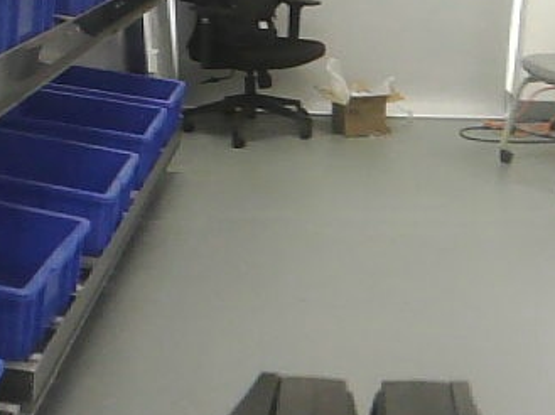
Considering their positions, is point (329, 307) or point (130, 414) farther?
point (329, 307)

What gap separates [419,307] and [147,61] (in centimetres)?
170.8

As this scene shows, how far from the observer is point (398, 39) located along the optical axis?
409.9 cm

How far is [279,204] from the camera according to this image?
300.3cm

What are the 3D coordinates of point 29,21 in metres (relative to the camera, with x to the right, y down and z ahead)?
(-0.444, -0.335, 1.558)

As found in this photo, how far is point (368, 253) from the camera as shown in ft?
8.47

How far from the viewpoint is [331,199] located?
10.019 feet

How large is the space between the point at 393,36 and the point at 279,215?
1.58 m

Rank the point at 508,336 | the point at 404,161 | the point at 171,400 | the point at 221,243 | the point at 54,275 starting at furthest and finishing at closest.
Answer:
the point at 404,161
the point at 221,243
the point at 508,336
the point at 171,400
the point at 54,275

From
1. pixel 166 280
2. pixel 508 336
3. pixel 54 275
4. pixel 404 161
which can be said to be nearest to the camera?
pixel 54 275

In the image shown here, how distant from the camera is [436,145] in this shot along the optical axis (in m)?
3.70

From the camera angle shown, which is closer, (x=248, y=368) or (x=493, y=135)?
(x=248, y=368)

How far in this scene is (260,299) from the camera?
7.502ft

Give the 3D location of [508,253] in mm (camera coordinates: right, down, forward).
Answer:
(726, 146, 2559)

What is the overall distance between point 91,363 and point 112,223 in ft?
1.12

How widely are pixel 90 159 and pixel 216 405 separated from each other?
81.1 centimetres

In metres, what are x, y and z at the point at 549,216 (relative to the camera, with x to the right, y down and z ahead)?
(0.950, 0.032, 2.846)

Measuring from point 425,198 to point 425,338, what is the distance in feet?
3.53

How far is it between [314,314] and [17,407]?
958 mm

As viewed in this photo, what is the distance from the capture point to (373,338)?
6.792 feet

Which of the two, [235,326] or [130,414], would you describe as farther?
[235,326]

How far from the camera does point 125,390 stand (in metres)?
1.87

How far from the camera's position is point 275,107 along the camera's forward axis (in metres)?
3.97
